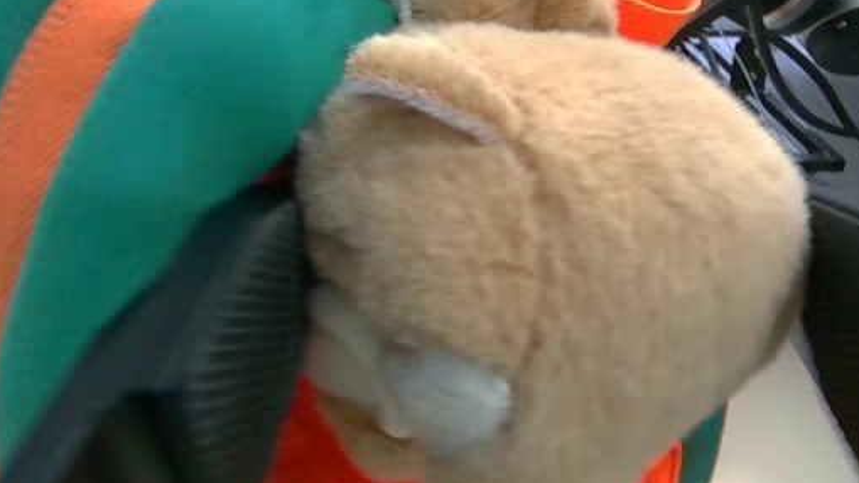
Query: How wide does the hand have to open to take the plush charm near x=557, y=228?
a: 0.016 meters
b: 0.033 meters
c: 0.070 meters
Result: c
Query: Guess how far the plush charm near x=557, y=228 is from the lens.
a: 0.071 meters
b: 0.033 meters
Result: a
